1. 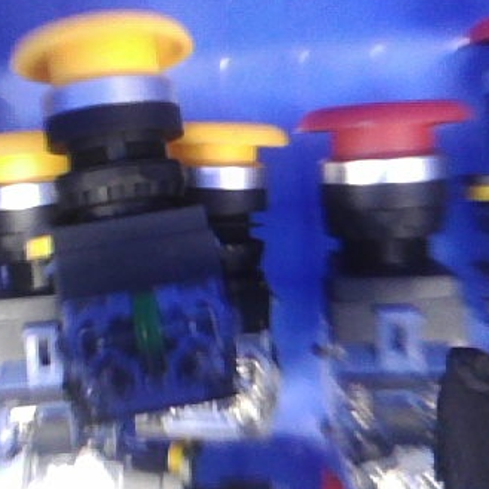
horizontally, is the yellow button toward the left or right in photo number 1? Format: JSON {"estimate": "left"}
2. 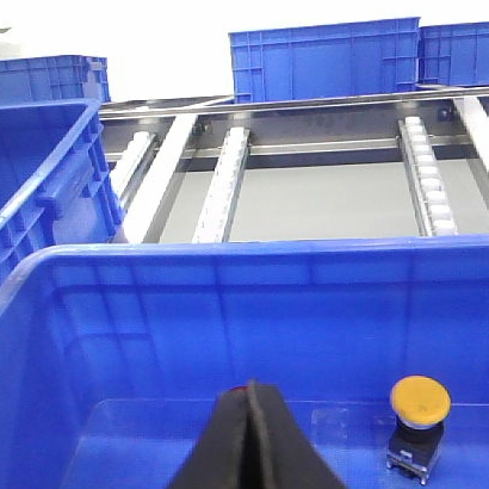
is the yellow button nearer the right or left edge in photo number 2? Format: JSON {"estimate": "right"}
